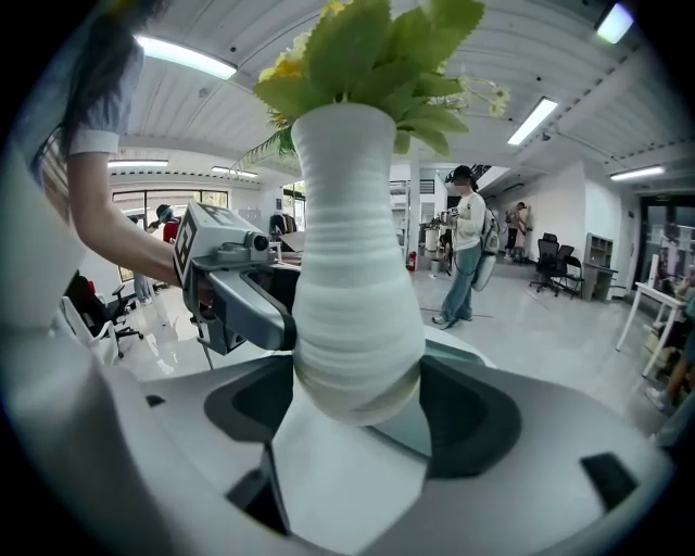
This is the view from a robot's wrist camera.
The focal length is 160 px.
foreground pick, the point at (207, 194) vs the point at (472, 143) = point at (472, 143)
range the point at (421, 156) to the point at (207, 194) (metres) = 6.18
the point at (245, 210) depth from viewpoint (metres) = 4.57
